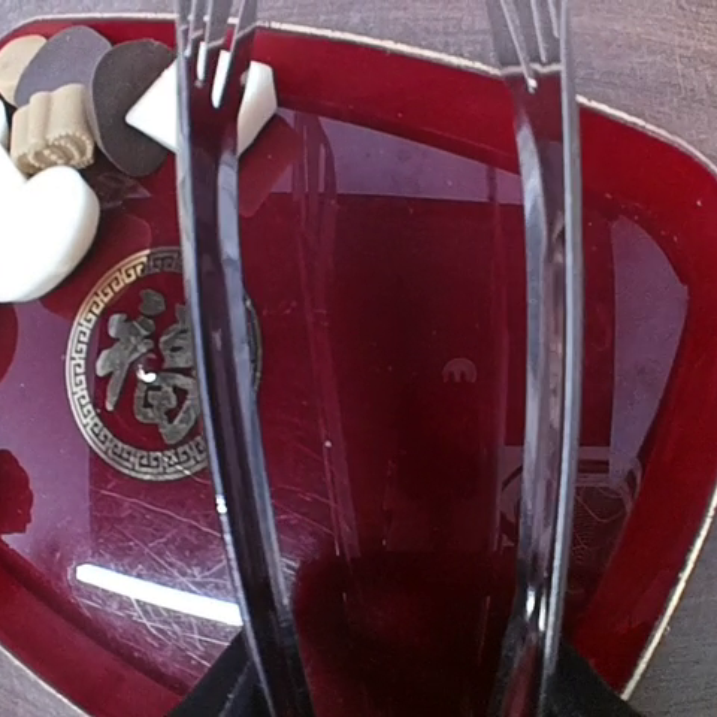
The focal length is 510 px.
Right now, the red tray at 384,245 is 3.1 inches from the gripper tips.
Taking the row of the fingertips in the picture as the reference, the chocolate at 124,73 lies above it.
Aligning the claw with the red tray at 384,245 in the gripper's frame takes 0.1 inches left and 2.6 inches up.
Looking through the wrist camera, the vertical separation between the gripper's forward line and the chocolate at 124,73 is 4.3 inches up.
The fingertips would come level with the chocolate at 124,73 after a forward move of 2.1 inches.
